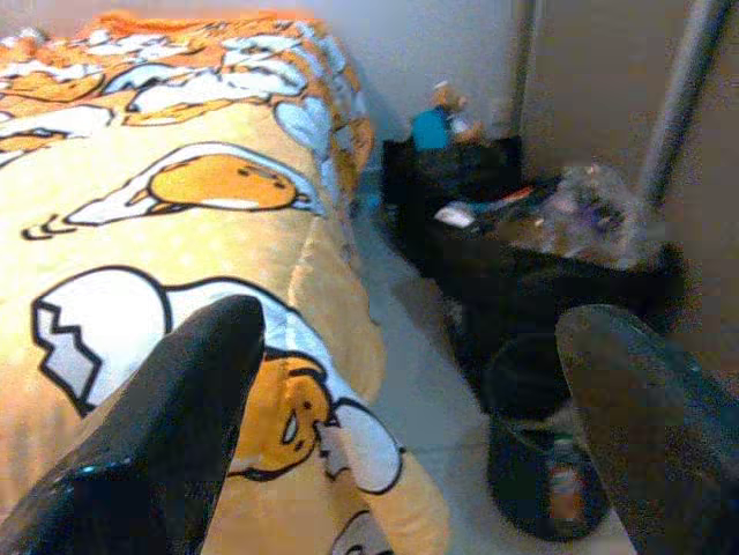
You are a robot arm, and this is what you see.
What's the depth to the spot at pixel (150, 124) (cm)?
59.1 cm.
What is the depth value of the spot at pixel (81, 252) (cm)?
35.9 cm.
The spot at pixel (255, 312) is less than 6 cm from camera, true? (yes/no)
No.
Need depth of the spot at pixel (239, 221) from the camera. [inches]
16.6 in.
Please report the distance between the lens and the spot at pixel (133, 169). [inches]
19.1 in.
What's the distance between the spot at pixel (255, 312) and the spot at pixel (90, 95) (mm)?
787 mm.
